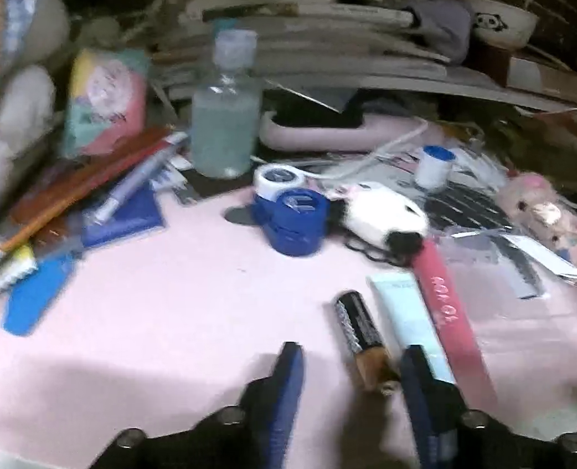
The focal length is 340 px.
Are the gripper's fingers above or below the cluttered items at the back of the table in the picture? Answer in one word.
Below
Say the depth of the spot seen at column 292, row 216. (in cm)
About 17.4 cm
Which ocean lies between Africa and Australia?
The Indian Ocean lies between Africa and Australia.
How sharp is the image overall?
Soft and somewhat blurry
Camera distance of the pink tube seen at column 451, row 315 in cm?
About 14.0 cm
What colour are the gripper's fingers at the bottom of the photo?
The gripper's fingers are dark, close to black with a bluish tint.
